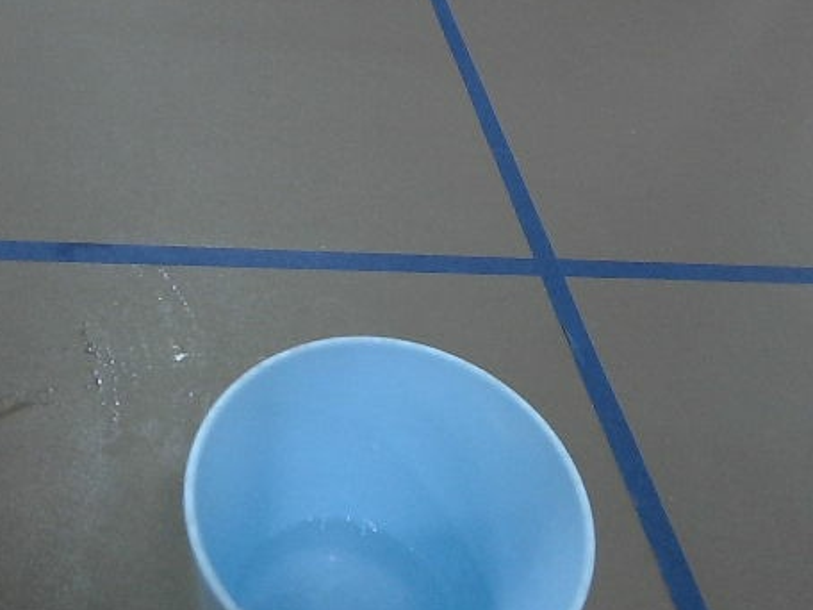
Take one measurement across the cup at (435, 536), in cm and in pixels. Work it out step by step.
Physical size ≈ 7.3 cm
Edges: (201, 578), (589, 509)
Size in pixels = sqrt((589 - 201)^2 + (578 - 509)^2) = 394 px
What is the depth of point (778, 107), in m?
0.46
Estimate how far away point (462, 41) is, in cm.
44.8
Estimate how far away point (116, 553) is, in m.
0.22
